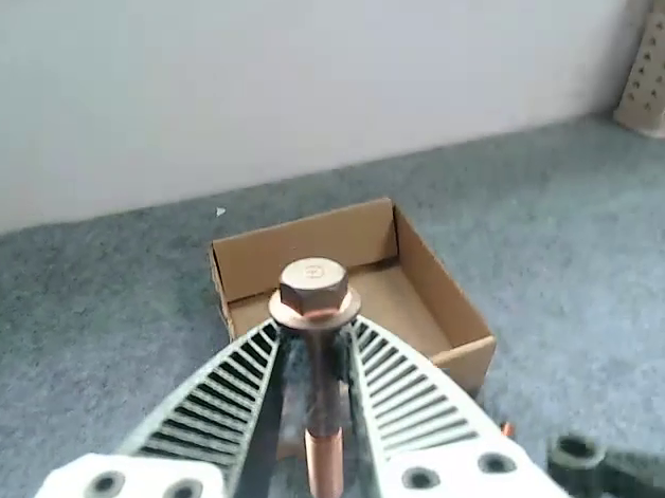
**Question:** Quick check: how far is the cardboard box at (411, 297) from the pale wall at (311, 81)?
**Answer:** 23 centimetres

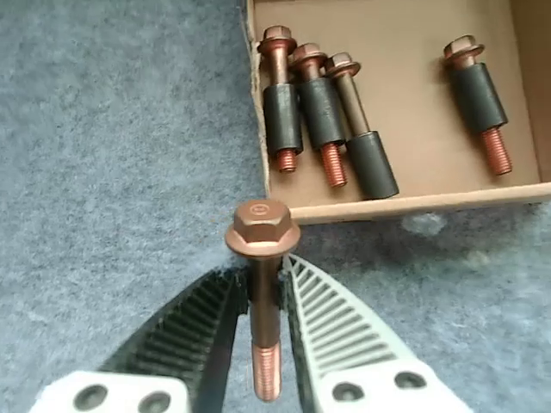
**Question:** Quick check: how far is the spot at (25, 280) from the bare bolt at (264, 319)?
**Answer:** 14 centimetres

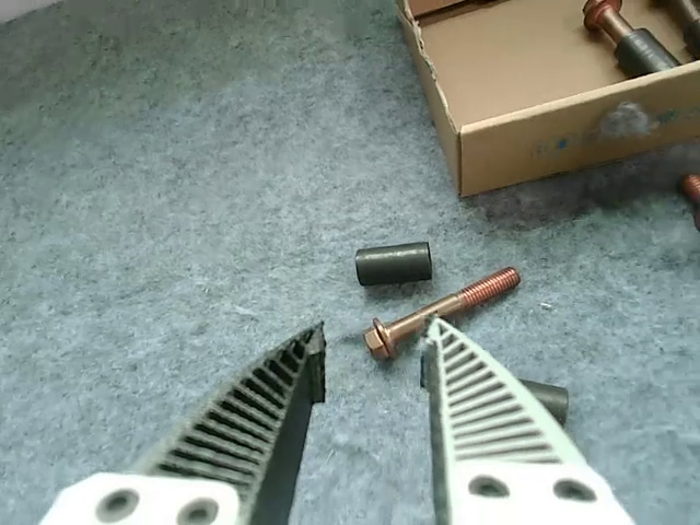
**Question:** Quick check: how far is the spot at (404, 133) from the spot at (657, 505)?
**Answer:** 20 centimetres

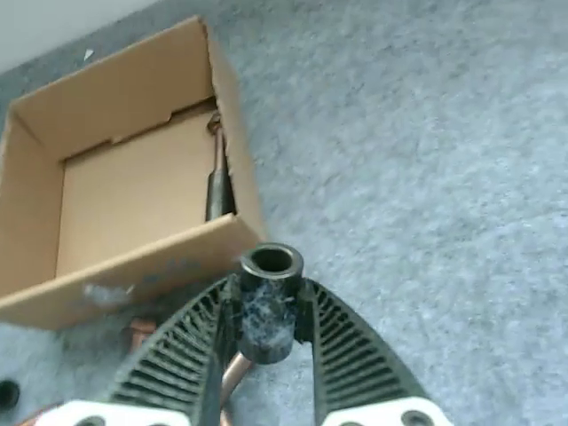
**Question:** Quick check: how far is the upright black sleeve at (268, 297) from the box at (133, 177)?
**Answer:** 22 centimetres

